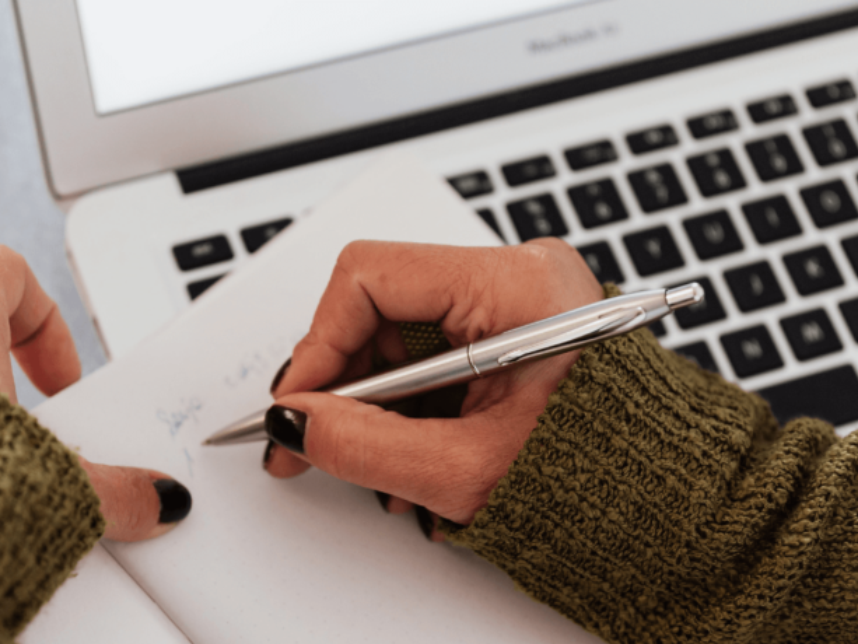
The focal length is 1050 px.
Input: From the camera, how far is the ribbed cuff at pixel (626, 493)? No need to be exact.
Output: 0.27 m
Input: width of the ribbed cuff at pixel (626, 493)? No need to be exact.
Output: 0.07 m
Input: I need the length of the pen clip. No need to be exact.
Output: 0.04 m
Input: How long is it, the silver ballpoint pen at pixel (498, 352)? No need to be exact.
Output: 0.13 m
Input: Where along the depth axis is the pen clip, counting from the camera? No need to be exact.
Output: 0.27 m
